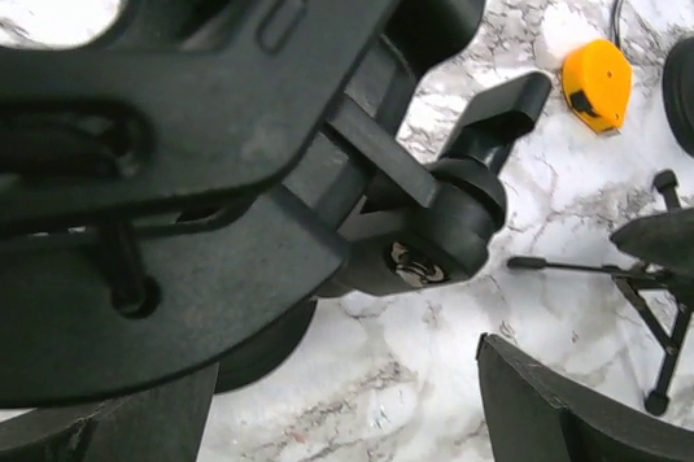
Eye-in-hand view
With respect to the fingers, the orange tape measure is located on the right.
